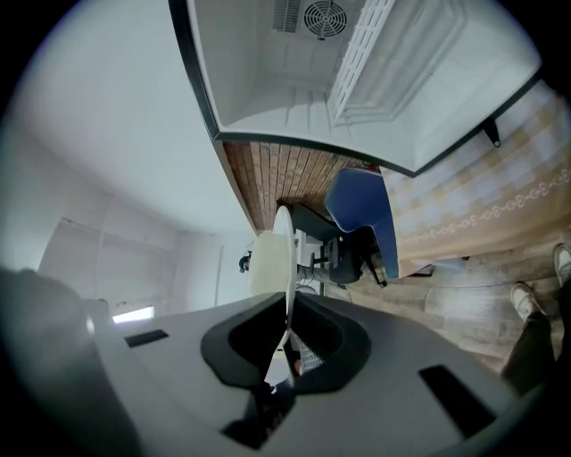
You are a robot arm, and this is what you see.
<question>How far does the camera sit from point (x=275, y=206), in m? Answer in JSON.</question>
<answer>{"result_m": 1.389}</answer>
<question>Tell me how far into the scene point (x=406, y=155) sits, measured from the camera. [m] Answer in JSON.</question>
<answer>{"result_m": 0.221}</answer>
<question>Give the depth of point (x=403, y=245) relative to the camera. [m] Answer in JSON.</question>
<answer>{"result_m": 0.297}</answer>
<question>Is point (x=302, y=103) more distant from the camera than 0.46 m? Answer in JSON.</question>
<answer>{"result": false}</answer>
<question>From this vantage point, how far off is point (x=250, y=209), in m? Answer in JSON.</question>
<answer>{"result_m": 1.508}</answer>
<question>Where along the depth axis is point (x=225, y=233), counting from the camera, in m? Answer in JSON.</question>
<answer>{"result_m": 2.279}</answer>
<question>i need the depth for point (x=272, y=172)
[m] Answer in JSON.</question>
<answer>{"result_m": 0.877}</answer>
